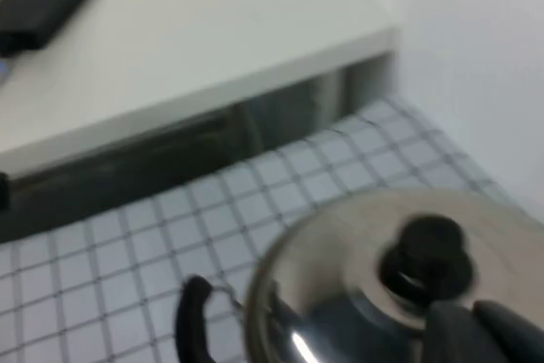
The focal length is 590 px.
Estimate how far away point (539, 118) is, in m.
0.556
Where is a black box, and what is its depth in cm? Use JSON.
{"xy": [30, 8], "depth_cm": 83.6}
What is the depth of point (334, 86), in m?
0.835
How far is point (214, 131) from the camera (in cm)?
183.1
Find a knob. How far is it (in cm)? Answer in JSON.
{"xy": [427, 256], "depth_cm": 32.8}
